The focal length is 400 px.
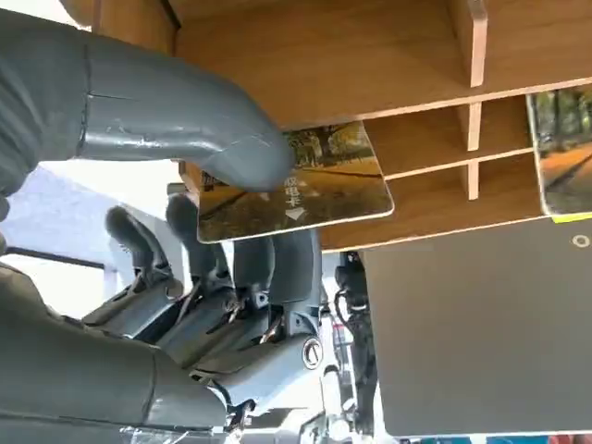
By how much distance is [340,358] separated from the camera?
1.962m

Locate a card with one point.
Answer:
[305, 185]

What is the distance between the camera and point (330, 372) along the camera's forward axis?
6.397 feet

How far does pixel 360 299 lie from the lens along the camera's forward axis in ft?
6.745

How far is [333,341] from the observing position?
201.1cm
